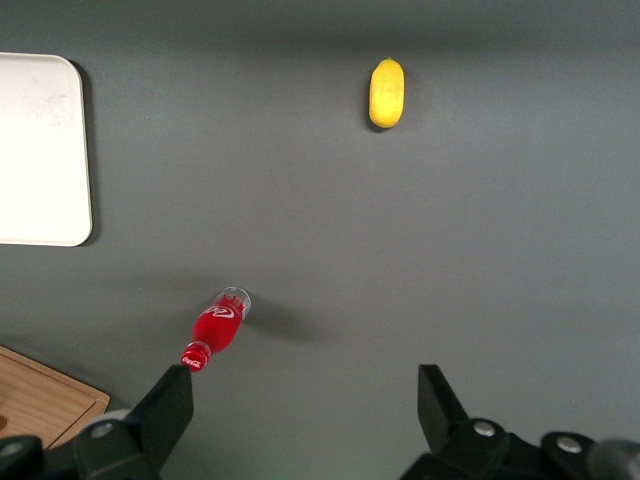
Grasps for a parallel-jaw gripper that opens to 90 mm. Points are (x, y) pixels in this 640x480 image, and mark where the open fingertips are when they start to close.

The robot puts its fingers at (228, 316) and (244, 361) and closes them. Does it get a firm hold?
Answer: No

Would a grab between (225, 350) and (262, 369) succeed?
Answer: No

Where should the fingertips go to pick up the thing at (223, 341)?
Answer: [[182, 340], [221, 352]]

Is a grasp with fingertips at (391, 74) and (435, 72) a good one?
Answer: No

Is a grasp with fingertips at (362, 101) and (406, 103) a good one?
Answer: Yes

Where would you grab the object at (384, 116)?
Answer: [[361, 94], [407, 95]]

